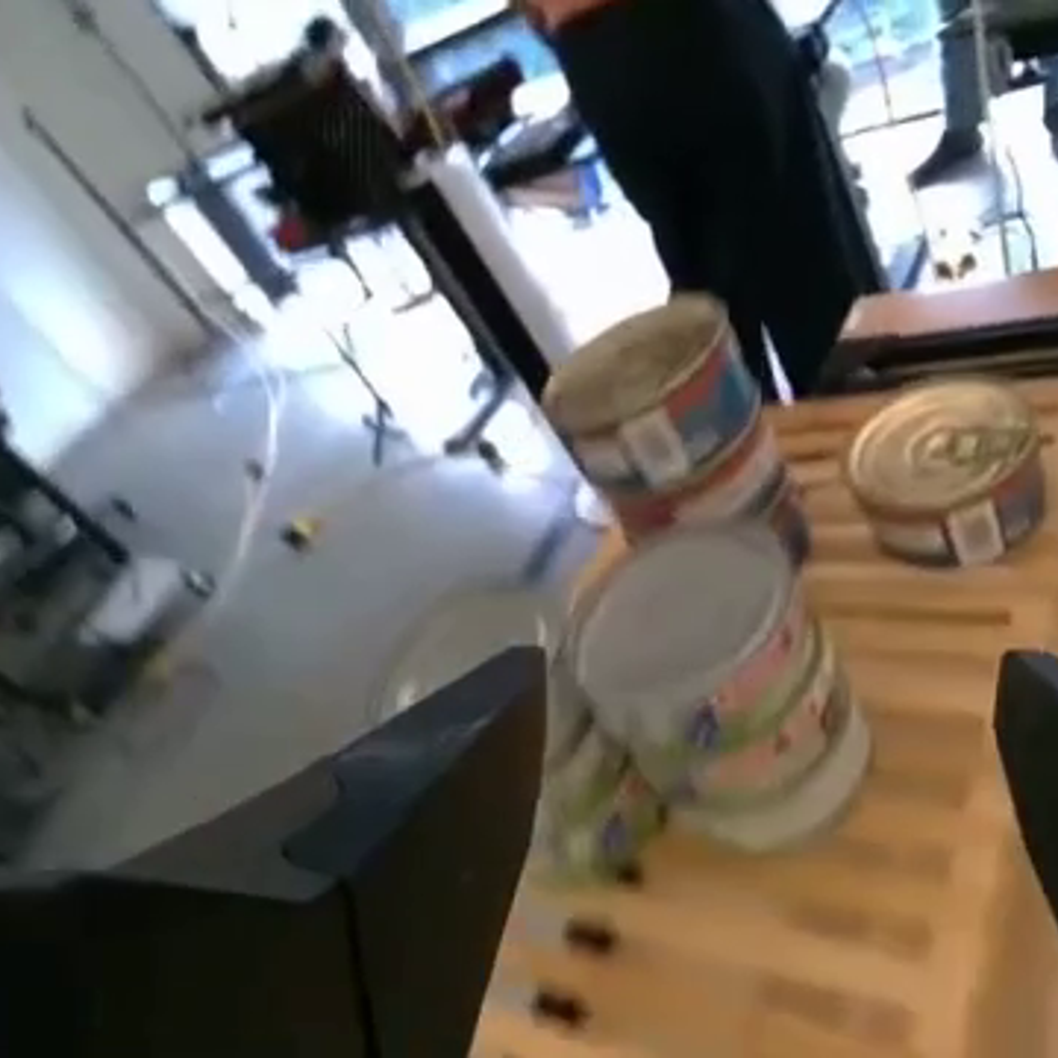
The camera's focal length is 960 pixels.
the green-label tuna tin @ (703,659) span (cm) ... 12
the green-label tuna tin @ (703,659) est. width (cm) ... 7
